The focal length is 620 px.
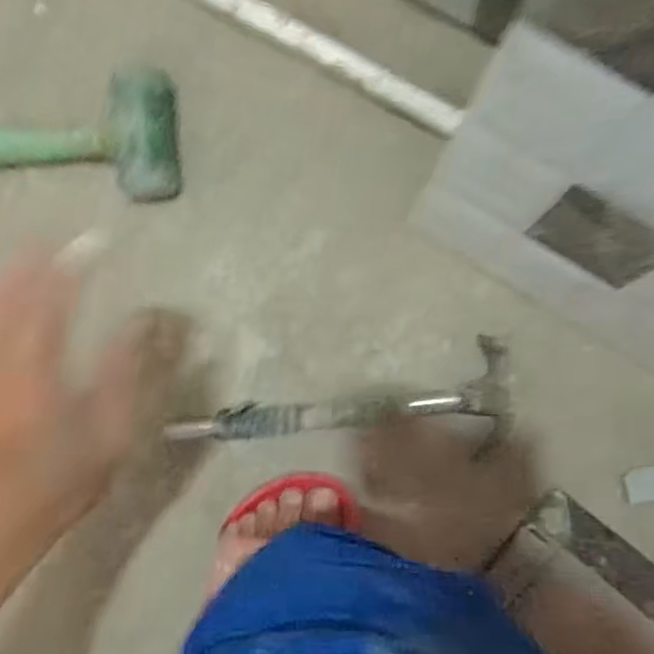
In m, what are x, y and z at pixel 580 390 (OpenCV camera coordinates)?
(0.206, 0.052, 0.501)

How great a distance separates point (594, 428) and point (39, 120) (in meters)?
0.528

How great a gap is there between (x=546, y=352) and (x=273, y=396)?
0.229 meters

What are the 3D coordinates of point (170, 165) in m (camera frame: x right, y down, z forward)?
(-0.124, -0.127, 0.487)

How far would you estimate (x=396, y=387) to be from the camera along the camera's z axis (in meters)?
0.494

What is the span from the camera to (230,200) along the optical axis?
1.658 feet

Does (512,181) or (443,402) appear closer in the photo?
(512,181)

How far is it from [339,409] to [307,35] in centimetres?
29.3

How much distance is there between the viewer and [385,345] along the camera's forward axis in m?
0.499

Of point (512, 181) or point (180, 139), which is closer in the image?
point (512, 181)

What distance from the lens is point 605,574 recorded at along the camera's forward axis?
0.495 m

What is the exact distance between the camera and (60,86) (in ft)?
1.692

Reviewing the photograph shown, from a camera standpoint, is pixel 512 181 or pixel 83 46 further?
pixel 83 46

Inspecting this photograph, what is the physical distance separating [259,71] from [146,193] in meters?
0.132

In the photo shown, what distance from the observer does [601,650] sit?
50.1 cm

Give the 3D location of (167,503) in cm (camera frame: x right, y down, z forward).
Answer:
(-13.4, 14.9, 51.9)

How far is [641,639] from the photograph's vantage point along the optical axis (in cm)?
49.3

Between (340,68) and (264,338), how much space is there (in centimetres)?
22.0

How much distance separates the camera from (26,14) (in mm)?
518

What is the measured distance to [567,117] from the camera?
12.32 inches

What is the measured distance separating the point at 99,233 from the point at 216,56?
0.175 m
